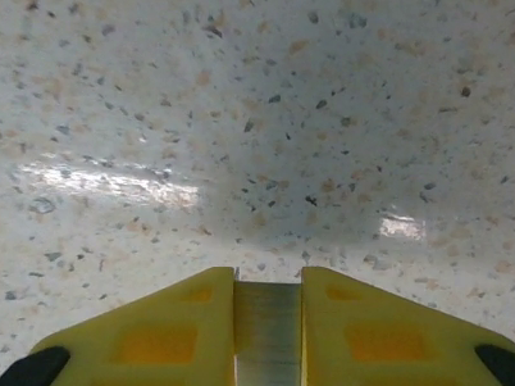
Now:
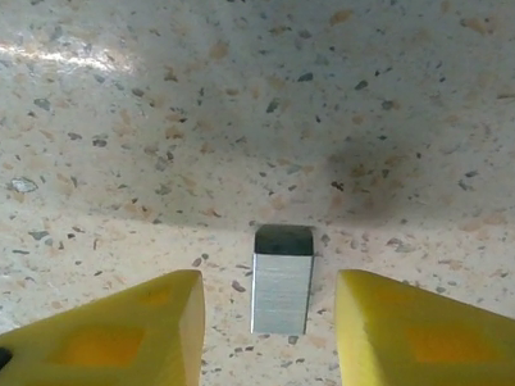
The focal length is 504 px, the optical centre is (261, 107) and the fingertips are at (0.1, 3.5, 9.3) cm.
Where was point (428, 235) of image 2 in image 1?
[400, 251]
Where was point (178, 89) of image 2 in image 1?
[172, 112]
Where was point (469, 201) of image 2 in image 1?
[433, 214]
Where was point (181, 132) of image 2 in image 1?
[175, 152]
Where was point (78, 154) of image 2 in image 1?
[90, 175]
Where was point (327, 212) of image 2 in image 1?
[304, 228]
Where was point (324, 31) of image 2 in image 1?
[286, 59]
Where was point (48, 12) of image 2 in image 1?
[72, 52]
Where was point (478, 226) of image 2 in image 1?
[446, 240]
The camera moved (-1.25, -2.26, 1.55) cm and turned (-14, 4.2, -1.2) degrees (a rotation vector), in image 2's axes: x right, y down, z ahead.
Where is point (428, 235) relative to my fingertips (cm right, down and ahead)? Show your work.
Match in image 1: (400, 251)
Lens distortion: small
Corrected for the turn = (400, 251) rotated by (14, -4.2, 1.2) degrees = (355, 125)
Shift in y = 125 − 235 = -110 px
Pixels from centre = 125 − 107 = 18 px
Depth = (focal length × move down − pixels from centre × move ahead) ÷ shift = (504 × (-2.26) − 18 × 1.55) ÷ (-110) = (-1139.04 − 27.9) ÷ (-110) = -1166.94 ÷ (-110) = 10.6 cm
Right of the camera = (x − centre x) × depth ÷ focal length = (428 − 261) × 10.6 ÷ 504 = 3.5 cm
Down from the camera = (y − centre y) × depth ÷ focal length = (235 − 107) × 10.6 ÷ 504 = 2.7 cm
From the fingertips = (right, down, depth) − fingertips = (3.5, 2.7, 10.6) − (0.1, 3.5, 9.3) = (3.4, -0.8, 1.3) cm
Is that point where the fingertips would close? no
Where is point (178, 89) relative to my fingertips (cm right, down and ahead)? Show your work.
Match in image 1: (172, 112)
Lens distortion: small
Corrected for the turn = (172, 112) rotated by (14, -4.2, 1.2) degrees = (131, -17)
Shift in y = -17 − 89 = -106 px
Pixels from centre = -17 − 107 = -124 px
Depth = (focal length × move down − pixels from centre × move ahead) ÷ shift = (504 × (-2.26) − (-124) × 1.55) ÷ (-106) = (-1139.04 − (-192.2)) ÷ (-106) = -946.84 ÷ (-106) = 8.9 cm
Right of the camera = (x − centre x) × depth ÷ focal length = (178 − 261) × 8.9 ÷ 504 = -1.5 cm
Down from the camera = (y − centre y) × depth ÷ focal length = (89 − 107) × 8.9 ÷ 504 = -0.3 cm
From the fingertips = (right, down, depth) − fingertips = (-1.5, -0.3, 8.9) − (0.1, 3.5, 9.3) = (-1.6, -3.8, -0.4) cm
Is that point where the fingertips would close? no
